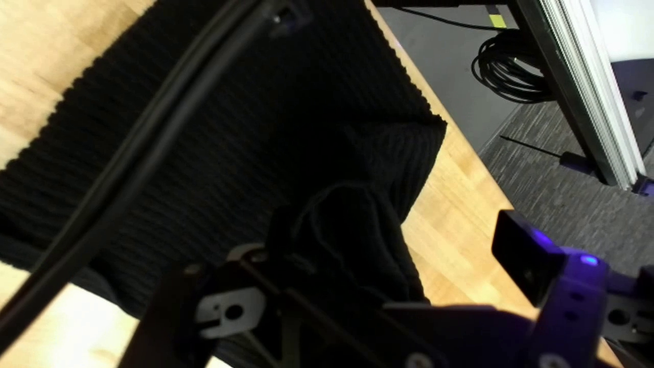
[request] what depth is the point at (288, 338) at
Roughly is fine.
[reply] Roughly 10 centimetres from the viewpoint.
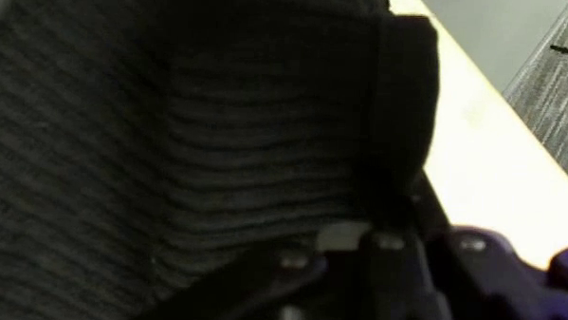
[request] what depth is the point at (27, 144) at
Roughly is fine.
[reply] Roughly 19 centimetres from the viewpoint.
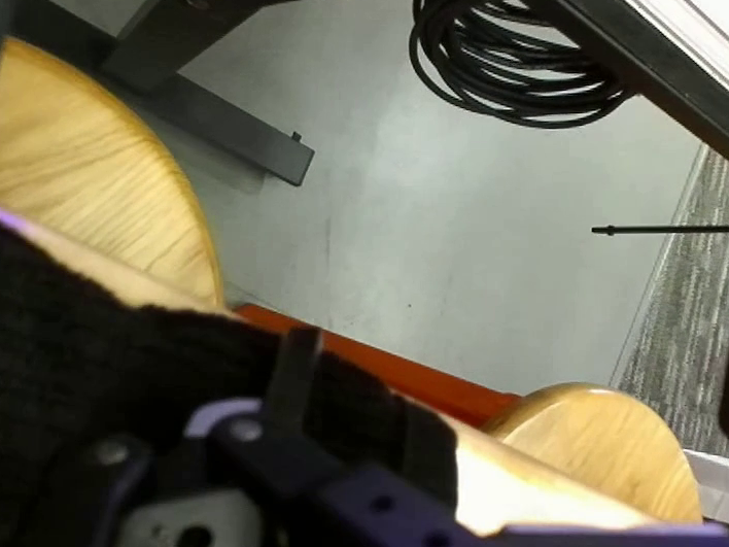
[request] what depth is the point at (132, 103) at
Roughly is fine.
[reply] Roughly 107 centimetres from the viewpoint.
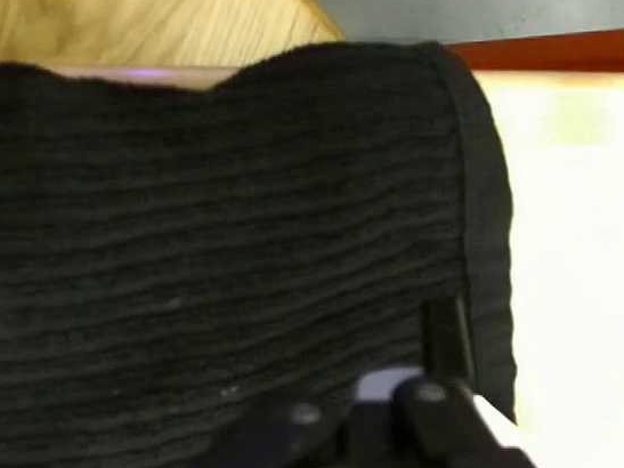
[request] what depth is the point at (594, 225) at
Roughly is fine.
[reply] Roughly 27 centimetres from the viewpoint.
